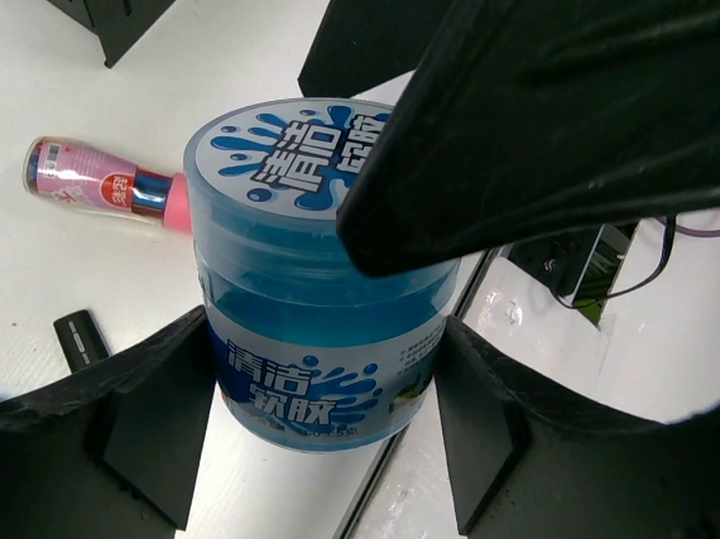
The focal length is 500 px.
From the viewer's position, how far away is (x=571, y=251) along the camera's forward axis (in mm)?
478

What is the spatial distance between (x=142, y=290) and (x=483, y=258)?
293 millimetres

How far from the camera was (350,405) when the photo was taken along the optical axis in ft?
0.37

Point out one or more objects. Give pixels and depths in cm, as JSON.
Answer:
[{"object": "round blue-white tub", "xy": [321, 275], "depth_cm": 9.0}, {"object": "pink tube", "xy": [106, 187], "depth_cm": 33.4}]

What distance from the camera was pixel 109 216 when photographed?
0.37 metres

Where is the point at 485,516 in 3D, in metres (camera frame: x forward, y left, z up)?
(0.092, -0.023, -0.046)

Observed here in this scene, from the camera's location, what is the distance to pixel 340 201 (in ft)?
0.30

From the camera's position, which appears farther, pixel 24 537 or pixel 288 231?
pixel 288 231

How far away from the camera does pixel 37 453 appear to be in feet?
0.20

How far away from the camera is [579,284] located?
1.566ft

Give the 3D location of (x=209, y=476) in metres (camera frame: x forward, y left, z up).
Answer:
(0.358, 0.110, -0.151)

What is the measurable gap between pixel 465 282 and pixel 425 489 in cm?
17.7

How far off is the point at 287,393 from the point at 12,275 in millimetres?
329

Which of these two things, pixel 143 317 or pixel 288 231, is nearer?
pixel 288 231

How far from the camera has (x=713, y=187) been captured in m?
0.07

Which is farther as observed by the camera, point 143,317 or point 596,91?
point 143,317

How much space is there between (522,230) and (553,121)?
1.6 centimetres

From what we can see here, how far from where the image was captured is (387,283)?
9.4 cm
